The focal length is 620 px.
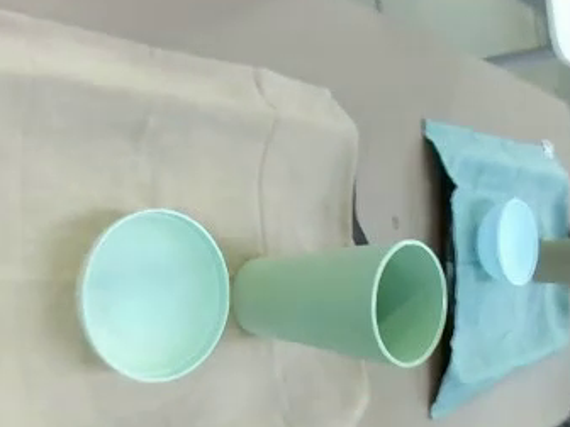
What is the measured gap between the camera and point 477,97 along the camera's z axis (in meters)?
0.983

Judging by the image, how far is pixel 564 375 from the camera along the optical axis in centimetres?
116.4

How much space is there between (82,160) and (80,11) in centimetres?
12.1

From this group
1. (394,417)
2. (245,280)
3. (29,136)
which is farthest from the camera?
(394,417)

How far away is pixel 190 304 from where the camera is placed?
463 mm

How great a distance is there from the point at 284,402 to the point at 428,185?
39.6 centimetres

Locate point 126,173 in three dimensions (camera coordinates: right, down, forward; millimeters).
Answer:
(-127, -33, 482)

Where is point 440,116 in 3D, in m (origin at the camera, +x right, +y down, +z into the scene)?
(0.226, -0.145, 0.877)

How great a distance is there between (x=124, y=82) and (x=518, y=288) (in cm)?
69.1

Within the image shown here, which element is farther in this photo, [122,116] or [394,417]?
[394,417]

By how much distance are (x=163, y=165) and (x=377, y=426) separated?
43.9 cm

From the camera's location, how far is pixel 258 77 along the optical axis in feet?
1.962

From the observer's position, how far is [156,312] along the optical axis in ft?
1.470

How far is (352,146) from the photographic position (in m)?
0.697

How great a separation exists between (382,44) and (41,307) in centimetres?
54.4

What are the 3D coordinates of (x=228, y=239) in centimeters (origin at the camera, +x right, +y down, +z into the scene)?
(-5.2, 2.3, 55.5)

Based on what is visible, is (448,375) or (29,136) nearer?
(29,136)

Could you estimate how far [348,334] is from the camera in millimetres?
420

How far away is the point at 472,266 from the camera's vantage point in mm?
810

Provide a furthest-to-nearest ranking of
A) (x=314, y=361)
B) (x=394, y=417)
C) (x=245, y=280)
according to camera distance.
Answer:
1. (x=394, y=417)
2. (x=314, y=361)
3. (x=245, y=280)

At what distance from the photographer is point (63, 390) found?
16.70 inches

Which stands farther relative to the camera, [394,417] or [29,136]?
[394,417]

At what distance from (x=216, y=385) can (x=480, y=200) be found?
48.8 cm
